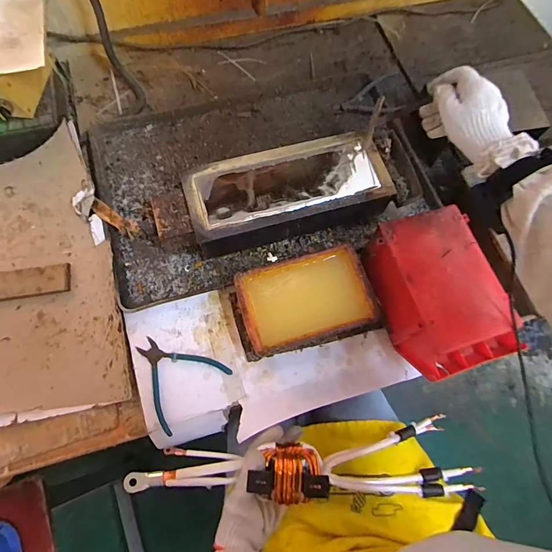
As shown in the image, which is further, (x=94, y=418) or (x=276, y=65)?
(x=276, y=65)

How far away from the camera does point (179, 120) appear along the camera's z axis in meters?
0.739

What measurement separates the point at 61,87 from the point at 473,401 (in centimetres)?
163.0

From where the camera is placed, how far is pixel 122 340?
0.585m

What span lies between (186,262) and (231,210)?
5.10 inches

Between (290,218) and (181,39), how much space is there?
58.1cm

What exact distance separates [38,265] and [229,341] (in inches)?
14.70

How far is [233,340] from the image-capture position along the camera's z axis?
0.591 m

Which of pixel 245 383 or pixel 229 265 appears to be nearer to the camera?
pixel 245 383

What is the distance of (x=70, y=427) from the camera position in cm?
56.6

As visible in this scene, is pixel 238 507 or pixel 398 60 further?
pixel 398 60

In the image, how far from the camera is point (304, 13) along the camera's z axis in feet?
2.863

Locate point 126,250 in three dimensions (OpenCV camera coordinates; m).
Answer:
(-0.265, -0.046, 0.634)

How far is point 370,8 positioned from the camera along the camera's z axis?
35.32 inches

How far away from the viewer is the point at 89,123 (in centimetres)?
74.8

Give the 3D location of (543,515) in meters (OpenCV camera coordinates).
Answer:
(0.904, 0.810, 1.213)

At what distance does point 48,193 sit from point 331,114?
1.929 feet

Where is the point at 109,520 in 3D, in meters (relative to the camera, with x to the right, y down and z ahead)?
(-0.521, 0.766, 1.123)

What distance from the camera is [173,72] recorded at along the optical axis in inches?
31.65

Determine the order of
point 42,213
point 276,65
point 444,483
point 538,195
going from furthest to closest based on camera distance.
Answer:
point 276,65
point 42,213
point 444,483
point 538,195

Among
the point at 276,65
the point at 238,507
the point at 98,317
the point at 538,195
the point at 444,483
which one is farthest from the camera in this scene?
the point at 276,65

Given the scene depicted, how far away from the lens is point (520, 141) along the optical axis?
0.382 meters

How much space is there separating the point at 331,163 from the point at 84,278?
475 millimetres
